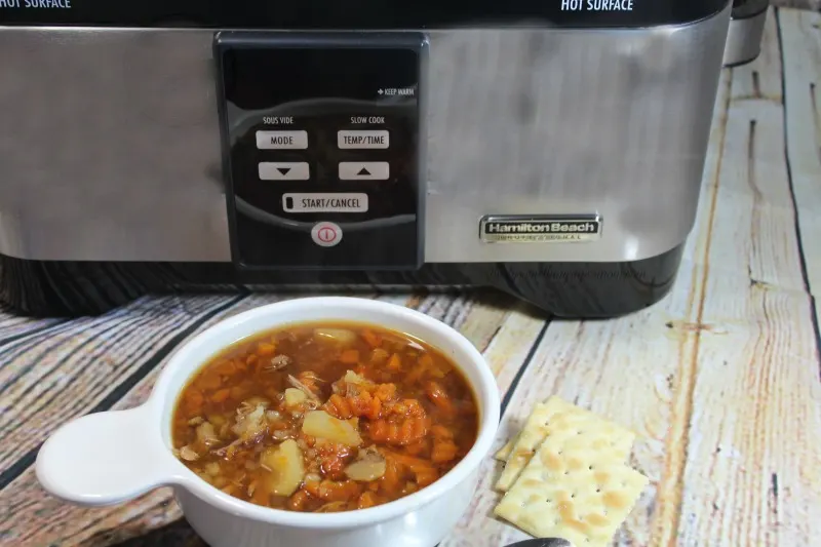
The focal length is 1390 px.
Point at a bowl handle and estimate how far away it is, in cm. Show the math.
Position in the image: (107, 458)
Edges: (36, 469), (167, 448)
Span in pixels = sqrt((167 - 36)^2 + (469 - 448)^2) = 133 px
Real span ≈ 5.0 cm
Distance = focal length * real span / span in pixels = 1390 * 5.0 / 133 = 52.3 cm
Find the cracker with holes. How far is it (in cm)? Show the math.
Position in the image: (574, 489)
Edges: (494, 511), (641, 474)
Span in pixels = sqrt((641 - 494)^2 + (511 - 474)^2) = 152 px
Real span ≈ 6.5 cm
Distance = focal length * real span / span in pixels = 1390 * 6.5 / 152 = 59.4 cm
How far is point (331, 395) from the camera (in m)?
0.584
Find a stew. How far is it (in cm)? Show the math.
Position in the image: (324, 418)
Edges: (172, 426), (476, 409)
Span in pixels = sqrt((476 - 172)^2 + (426 - 409)^2) = 304 px
Real span ≈ 12.6 cm
Distance = focal length * real span / span in pixels = 1390 * 12.6 / 304 = 57.6 cm
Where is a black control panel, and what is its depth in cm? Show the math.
Position in the image: (322, 149)
Edges: (310, 34), (337, 268)
Span in pixels = sqrt((337 - 310)^2 + (268 - 34)^2) = 236 px
Real span ≈ 11.1 cm
Distance = focal length * real span / span in pixels = 1390 * 11.1 / 236 = 65.4 cm
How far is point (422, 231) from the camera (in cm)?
67.9
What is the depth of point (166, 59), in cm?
62.9
